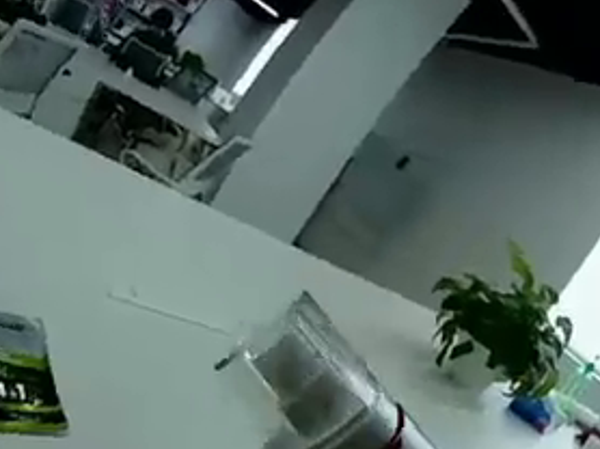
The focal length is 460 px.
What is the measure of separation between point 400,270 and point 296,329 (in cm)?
334.4

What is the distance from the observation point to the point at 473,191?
3.121 meters

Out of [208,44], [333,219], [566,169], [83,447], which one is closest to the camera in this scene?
[83,447]

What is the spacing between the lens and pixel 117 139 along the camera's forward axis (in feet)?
11.787

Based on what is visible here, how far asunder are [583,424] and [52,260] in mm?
1721

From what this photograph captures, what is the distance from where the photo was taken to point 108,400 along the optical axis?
41.4 centimetres

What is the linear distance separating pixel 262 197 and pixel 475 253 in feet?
4.981

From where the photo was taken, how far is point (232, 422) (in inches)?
19.49

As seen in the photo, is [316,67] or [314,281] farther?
[316,67]

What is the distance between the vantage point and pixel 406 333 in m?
1.266

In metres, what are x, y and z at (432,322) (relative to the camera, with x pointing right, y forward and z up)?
(0.475, 1.575, -0.355)

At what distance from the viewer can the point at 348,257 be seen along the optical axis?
12.519 ft

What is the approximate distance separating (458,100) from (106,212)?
3.437 m

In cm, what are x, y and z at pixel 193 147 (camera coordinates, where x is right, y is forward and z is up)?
(-80.8, 329.9, 56.5)

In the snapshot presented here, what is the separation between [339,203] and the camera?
4181 mm

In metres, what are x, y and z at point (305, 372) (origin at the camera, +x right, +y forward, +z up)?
(0.000, 0.100, -0.033)

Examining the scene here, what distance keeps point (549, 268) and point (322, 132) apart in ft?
5.765

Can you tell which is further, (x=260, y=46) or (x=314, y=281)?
(x=260, y=46)

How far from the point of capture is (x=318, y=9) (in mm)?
3173

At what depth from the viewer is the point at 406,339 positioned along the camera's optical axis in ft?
3.921

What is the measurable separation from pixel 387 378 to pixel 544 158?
99.27 inches

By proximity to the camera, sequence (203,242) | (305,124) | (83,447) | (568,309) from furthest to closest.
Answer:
(305,124) → (568,309) → (203,242) → (83,447)

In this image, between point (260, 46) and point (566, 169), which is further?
point (260, 46)
